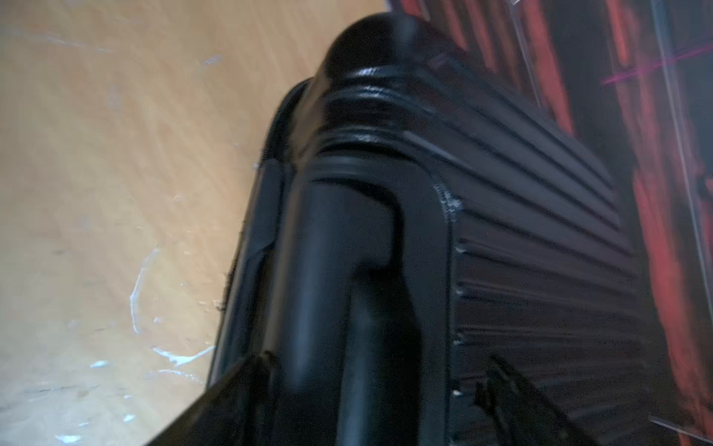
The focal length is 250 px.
- In this picture, how far from the camera is the spot at (566, 189)?
- The camera sees the spot at (566, 189) at a depth of 20.2 cm.
- Which lies at the greater depth: the spot at (160, 215) or the spot at (480, 228)?
- Between the spot at (160, 215) and the spot at (480, 228), the object deeper in the scene is the spot at (160, 215).
- The spot at (420, 125) and the spot at (257, 50): distance?
- A straight line from the spot at (420, 125) to the spot at (257, 50) would be 25.2 cm long.
- More than 30 cm between the camera and the spot at (102, 266)? Yes or no?
- no
- What is the distance between the camera and the spot at (420, 125)?
- The distance from the camera to the spot at (420, 125) is 11.8 cm.
- The spot at (257, 50) is it farther from camera than the spot at (441, 324)? Yes or no?
- yes
- How distant is the spot at (102, 266) from the spot at (160, 215)?
- In the real scene, the spot at (160, 215) and the spot at (102, 266) are separated by 5.1 cm, point to point.
